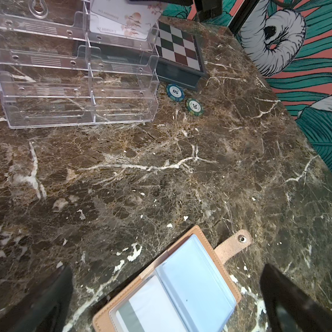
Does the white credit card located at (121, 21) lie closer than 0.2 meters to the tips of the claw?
Nope
